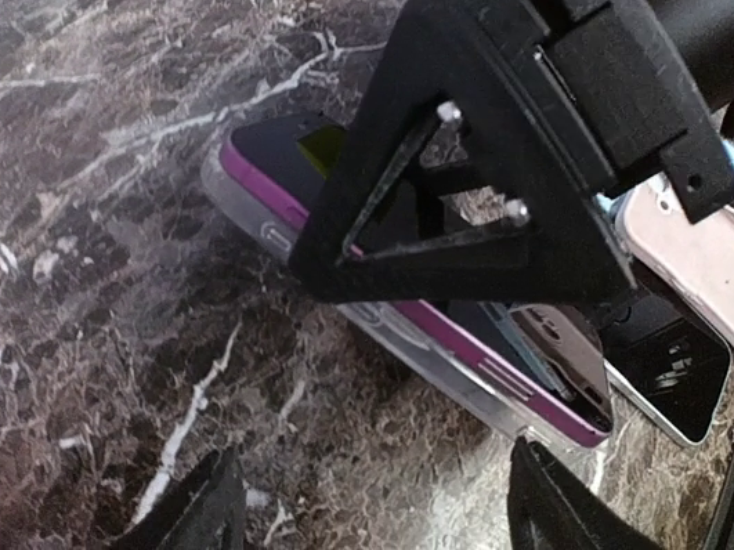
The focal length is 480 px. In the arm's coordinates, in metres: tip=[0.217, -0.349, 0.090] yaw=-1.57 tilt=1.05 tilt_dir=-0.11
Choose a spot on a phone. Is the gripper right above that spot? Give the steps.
Phone: at (726, 272)
Going straight down, the gripper lands at: (338, 489)
Offset right in the picture ≈ 0.226 m
Offset up in the picture ≈ 0.096 m
Picture right, in the arm's axes = (cos(yaw), sin(yaw)) = (cos(-1.57), sin(-1.57)) = (0.001, -1.000)
Picture up, in the arm's axes = (-sin(yaw), cos(yaw)) = (1.000, 0.001)
Move = offset right × picture right + offset up × picture up = 0.226 × (0.001, -1.000) + 0.096 × (1.000, 0.001) = (0.096, -0.226) m
Goal = tip + move = (0.217, -0.349) + (0.096, -0.226) = (0.313, -0.575) m
Length of the move = √(0.096² + (-0.226)²) = 0.246 m
Lined up (within 0.02 m)? 0.246 ≥ 0.02, so no
